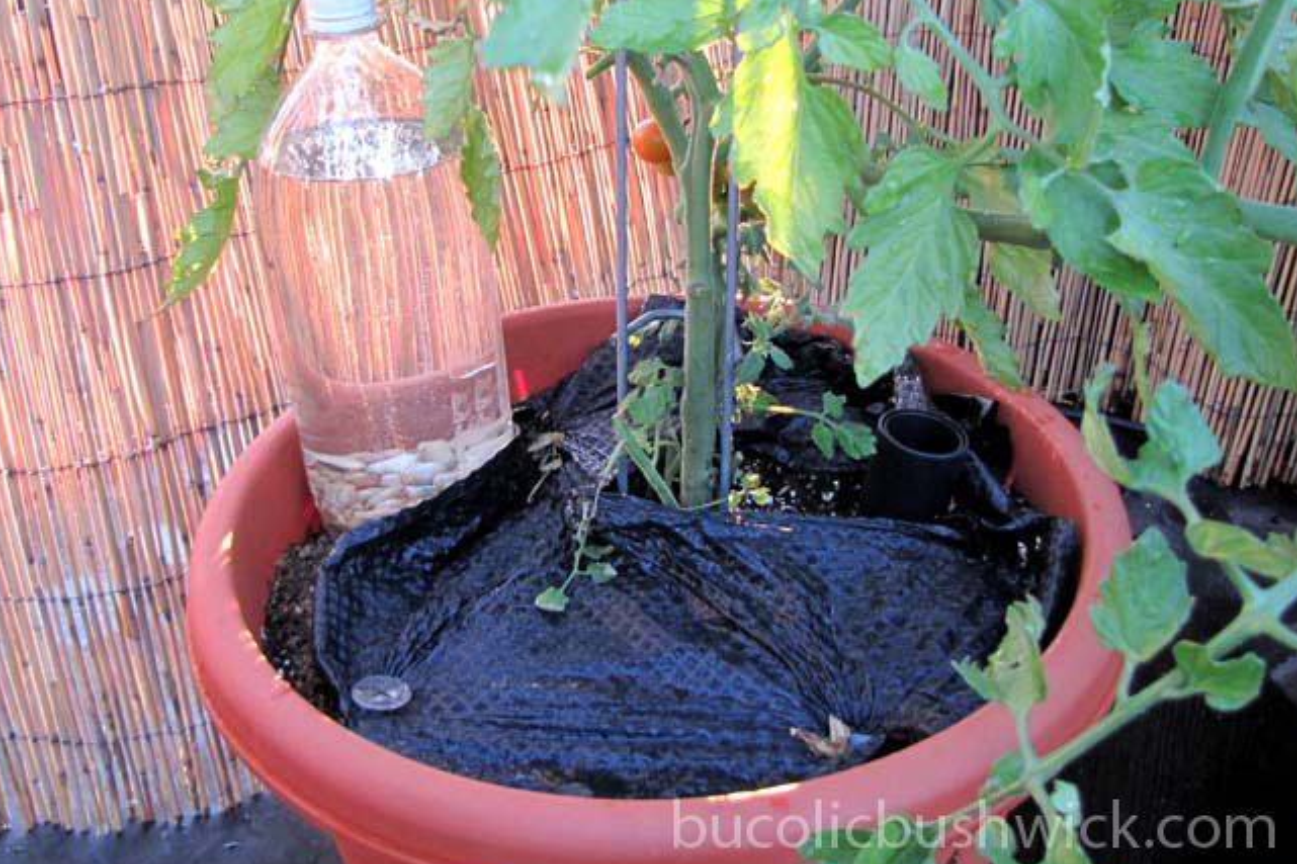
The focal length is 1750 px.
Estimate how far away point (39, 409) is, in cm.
112.5
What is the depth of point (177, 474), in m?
1.180
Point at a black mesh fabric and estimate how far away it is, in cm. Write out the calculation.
Pixel: (680, 608)
Edges: (316, 644), (1075, 565)
Size in pixels = sqrt((1075 - 316)**2 + (644 - 565)**2) = 763 px
Real size ~ 37.0 cm
Distance from the camera = focal length * real size / size in pixels = 1750 * 37.0 / 763 = 84.9 cm
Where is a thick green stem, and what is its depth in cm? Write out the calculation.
Pixel: (699, 308)
Edges: (699, 502), (703, 57)
Size in pixels = sqrt((703 - 699)**2 + (502 - 57)**2) = 445 px
Real size ~ 22.1 cm
Distance from the camera = focal length * real size / size in pixels = 1750 * 22.1 / 445 = 86.9 cm
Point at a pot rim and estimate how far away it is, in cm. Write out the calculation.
Pixel: (608, 826)
Edges: (219, 721), (1117, 664)
Size in pixels = sqrt((1117 - 219)**2 + (721 - 664)**2) = 900 px
Real size ~ 37.8 cm
Distance from the camera = focal length * real size / size in pixels = 1750 * 37.8 / 900 = 73.5 cm
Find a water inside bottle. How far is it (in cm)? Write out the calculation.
Pixel: (383, 312)
Edges: (347, 122), (411, 502)
Size in pixels = sqrt((411 - 347)**2 + (502 - 122)**2) = 385 px
Real size ~ 22.8 cm
Distance from the camera = focal length * real size / size in pixels = 1750 * 22.8 / 385 = 103.6 cm
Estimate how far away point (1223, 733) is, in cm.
125.3
